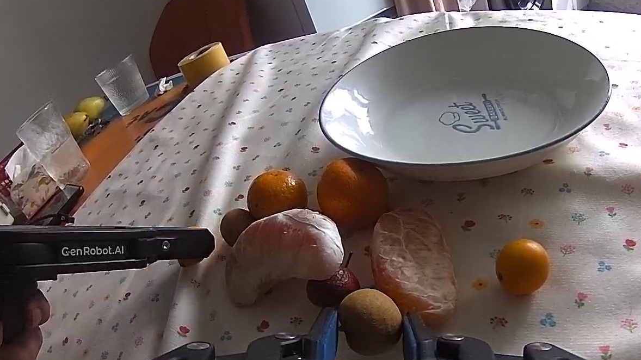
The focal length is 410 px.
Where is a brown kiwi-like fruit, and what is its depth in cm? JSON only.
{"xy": [368, 315], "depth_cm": 13.5}
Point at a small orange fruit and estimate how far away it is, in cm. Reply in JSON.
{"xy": [523, 261], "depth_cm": 17.0}
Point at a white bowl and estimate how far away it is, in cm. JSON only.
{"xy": [474, 101], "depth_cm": 30.3}
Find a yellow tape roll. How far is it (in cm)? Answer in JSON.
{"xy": [211, 57], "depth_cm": 57.1}
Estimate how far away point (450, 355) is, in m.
0.096
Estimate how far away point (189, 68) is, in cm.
57.1
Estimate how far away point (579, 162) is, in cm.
22.7
